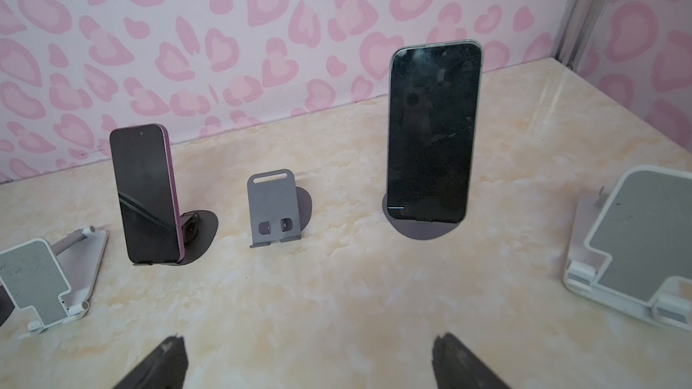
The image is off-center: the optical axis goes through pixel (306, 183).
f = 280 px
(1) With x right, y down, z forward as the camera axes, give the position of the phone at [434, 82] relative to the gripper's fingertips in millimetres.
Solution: 108, -135, 144
